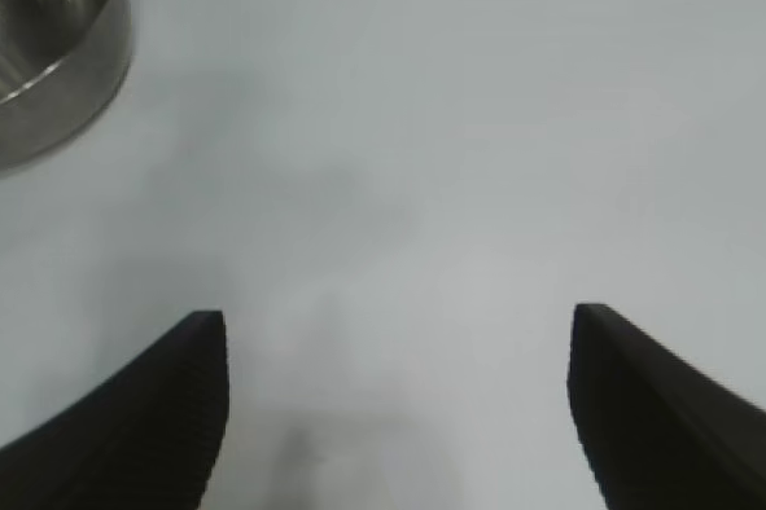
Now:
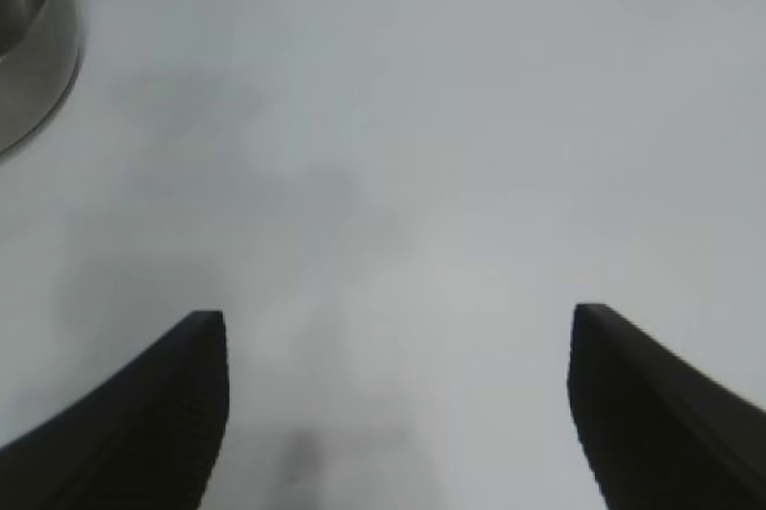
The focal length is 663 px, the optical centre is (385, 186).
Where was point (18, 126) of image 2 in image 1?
[72, 122]
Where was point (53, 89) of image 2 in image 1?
[105, 89]
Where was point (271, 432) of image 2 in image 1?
[297, 423]
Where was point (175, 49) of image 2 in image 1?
[219, 55]
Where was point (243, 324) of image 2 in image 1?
[274, 319]
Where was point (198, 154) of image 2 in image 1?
[238, 156]
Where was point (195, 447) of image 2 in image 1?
on the gripper
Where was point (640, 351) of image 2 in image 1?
on the gripper
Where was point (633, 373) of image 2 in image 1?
on the gripper
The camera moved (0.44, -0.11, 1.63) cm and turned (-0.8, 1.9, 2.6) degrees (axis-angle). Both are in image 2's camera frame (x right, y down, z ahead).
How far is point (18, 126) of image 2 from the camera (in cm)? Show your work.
Match in image 1: (72, 122)
Lens distortion: small
Without the rotation = (72, 122) rotated by (0.8, -1.9, -2.6) degrees = (41, 127)
Parallax in x = 41 - 18 = 23 px
Pixels from centre = 41 - 385 = -344 px
Depth = (focal length × move right - pixels from centre × move ahead) / parallax = (663 × 0.44 - (-344) × 1.63) / 23 = (291.72 - (-560.72)) / 23 = 852.44 / 23 = 37.1 cm
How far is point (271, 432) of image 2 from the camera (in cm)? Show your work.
Match in image 1: (297, 423)
Lens distortion: small
Without the rotation = (297, 423) rotated by (0.8, -1.9, -2.6) degrees = (286, 418)
Parallax in x = 286 - 271 = 15 px
Pixels from centre = 286 - 385 = -99 px
Depth = (focal length × move right - pixels from centre × move ahead) / parallax = (663 × 0.44 - (-99) × 1.63) / 15 = (291.72 - (-161.37)) / 15 = 453.09 / 15 = 30.2 cm
